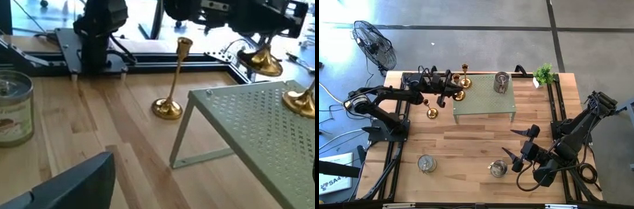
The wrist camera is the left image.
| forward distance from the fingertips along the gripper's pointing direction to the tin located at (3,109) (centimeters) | 28.9 |
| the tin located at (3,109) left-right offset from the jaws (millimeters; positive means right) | -274 |
